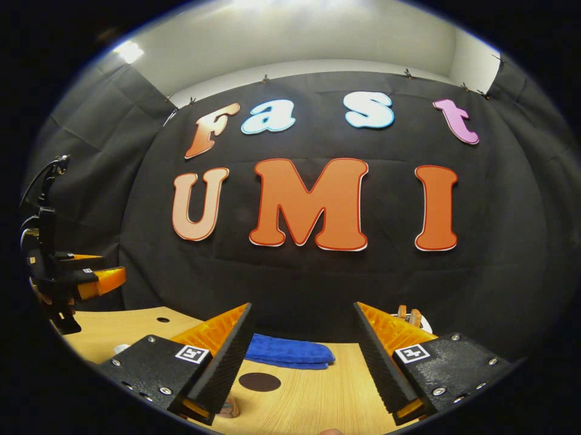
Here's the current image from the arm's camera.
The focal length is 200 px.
Between the surface at (386, 112) and the surface at (374, 119), the distance is 76 mm.
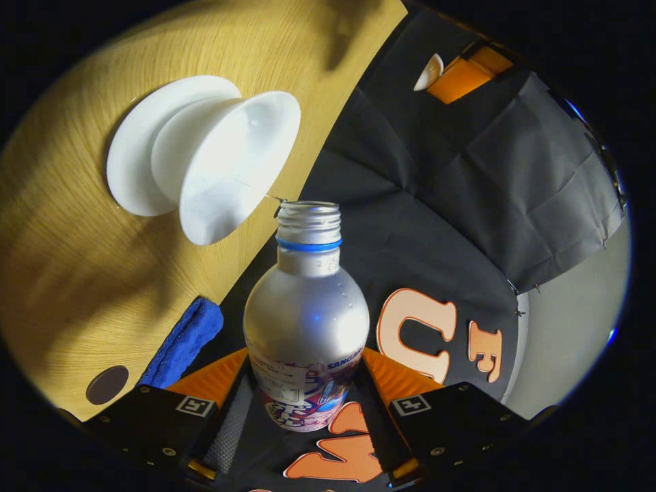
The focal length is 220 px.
Between the surface at (372, 262) and the surface at (380, 272), the distance is 40 mm.
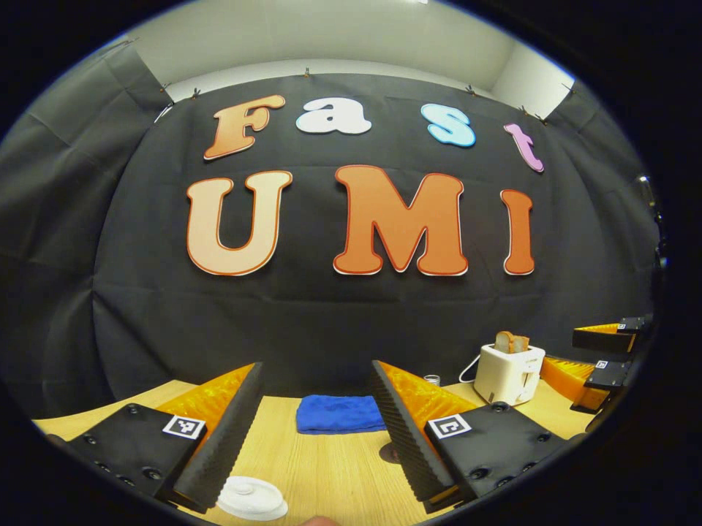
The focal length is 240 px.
Between the surface at (281, 151) and the surface at (405, 184), the distance is 353 mm.
